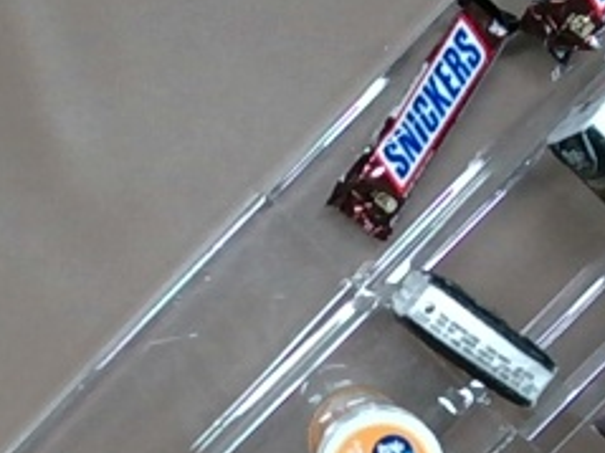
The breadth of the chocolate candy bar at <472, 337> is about 29 mm.
